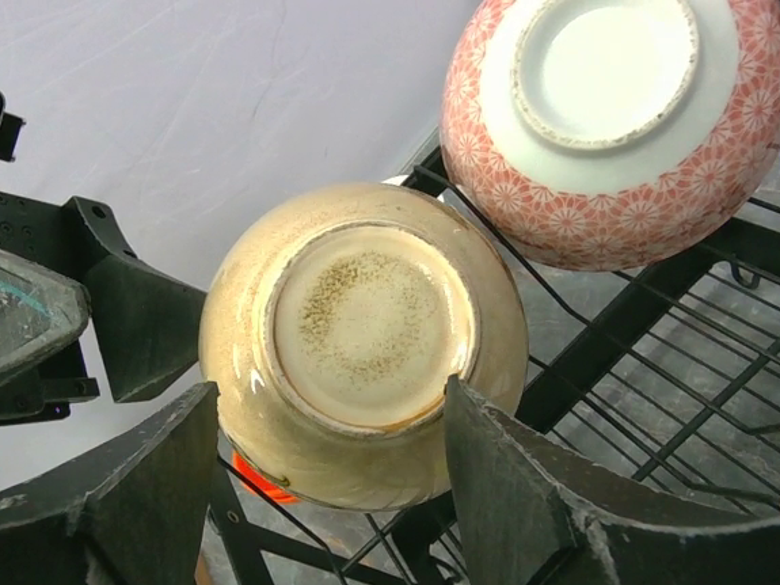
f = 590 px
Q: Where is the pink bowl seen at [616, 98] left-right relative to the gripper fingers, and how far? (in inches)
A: Approximately 3.1 inches to the right.
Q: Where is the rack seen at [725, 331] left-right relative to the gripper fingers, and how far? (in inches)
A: Approximately 9.7 inches to the right.
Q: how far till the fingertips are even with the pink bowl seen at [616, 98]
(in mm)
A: 69 millimeters along the approach axis.
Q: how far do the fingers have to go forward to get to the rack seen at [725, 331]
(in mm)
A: Estimated 149 millimeters.
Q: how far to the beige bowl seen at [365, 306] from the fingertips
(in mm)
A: Roughly 27 millimeters.
